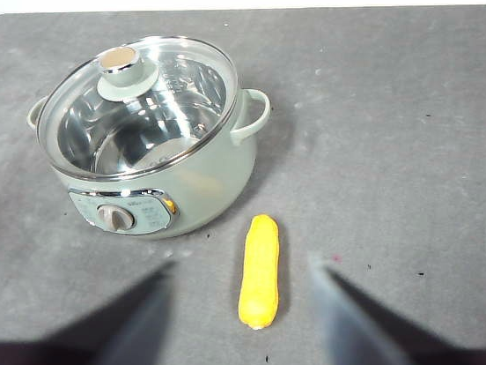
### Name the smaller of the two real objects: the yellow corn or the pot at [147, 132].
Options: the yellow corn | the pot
the yellow corn

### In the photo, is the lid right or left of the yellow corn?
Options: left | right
left

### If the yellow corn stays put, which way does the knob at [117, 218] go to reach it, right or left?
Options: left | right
right

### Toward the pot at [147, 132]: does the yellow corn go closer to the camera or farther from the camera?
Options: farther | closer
farther

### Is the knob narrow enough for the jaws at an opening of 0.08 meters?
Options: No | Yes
Yes

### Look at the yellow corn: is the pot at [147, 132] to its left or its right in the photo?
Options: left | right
left

